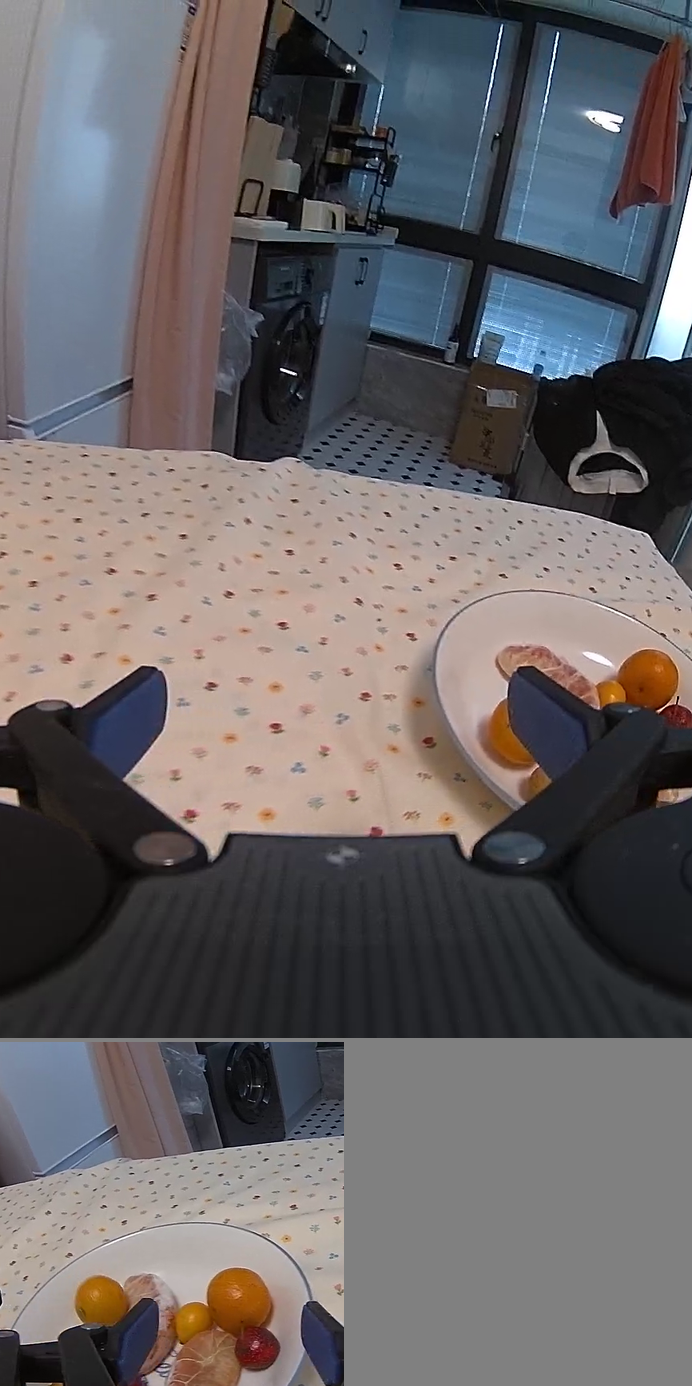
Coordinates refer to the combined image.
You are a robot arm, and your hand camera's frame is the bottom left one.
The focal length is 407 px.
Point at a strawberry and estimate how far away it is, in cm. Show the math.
Pixel: (258, 1345)
Opposite edges: (235, 1349), (280, 1349)
Apparent size = 280 − 235 = 45 px
True size ≈ 2.6 cm
Depth = focal length × true size / apparent size = 407 × 2.6 / 45 = 23.5 cm
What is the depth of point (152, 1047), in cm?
125.5
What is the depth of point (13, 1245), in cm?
42.3
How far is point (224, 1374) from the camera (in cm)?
21.8
